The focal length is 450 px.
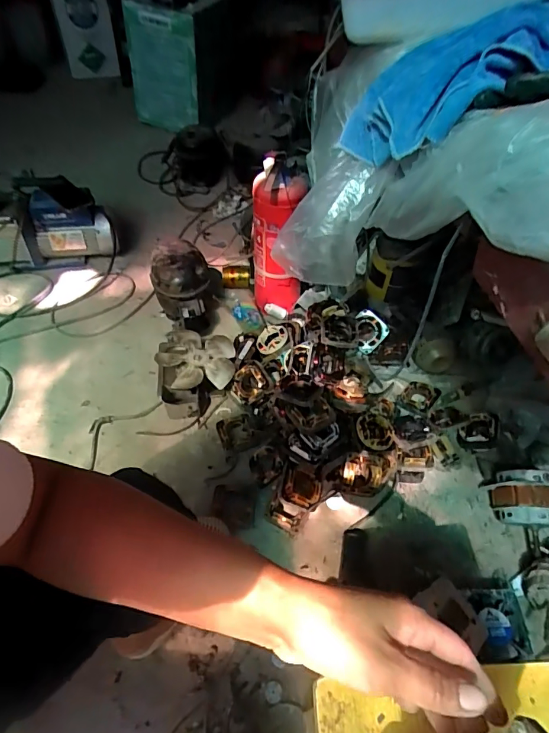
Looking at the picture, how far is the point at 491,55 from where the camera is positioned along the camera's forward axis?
1.461 ft

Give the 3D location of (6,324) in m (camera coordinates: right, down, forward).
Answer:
(-0.692, -0.108, 1.150)

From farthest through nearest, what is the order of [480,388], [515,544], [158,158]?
[158,158]
[480,388]
[515,544]

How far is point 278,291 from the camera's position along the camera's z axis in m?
1.16

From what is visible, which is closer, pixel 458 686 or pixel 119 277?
pixel 458 686

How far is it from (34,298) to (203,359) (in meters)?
0.56

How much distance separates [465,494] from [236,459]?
482 mm

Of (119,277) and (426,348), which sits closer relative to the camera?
(426,348)

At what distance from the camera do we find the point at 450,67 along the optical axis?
18.84 inches

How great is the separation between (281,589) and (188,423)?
2.476ft

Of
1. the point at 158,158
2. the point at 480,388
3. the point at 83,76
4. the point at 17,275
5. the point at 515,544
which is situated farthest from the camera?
the point at 83,76

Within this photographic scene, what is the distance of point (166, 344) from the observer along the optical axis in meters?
1.11

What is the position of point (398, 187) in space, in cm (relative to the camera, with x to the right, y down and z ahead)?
(14.4, -20.9, 52.0)

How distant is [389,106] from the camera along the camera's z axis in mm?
531

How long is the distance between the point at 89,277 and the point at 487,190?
1.15 m

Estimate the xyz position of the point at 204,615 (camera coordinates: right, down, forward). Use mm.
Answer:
(-46, 164, 294)

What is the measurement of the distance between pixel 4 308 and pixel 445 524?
3.934 ft

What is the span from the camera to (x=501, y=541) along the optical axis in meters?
0.86

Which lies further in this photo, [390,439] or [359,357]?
[359,357]

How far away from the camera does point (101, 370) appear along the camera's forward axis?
108.2 cm

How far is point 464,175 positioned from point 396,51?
0.24 meters

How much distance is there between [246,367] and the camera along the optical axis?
1.00m

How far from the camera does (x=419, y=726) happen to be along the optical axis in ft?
1.12
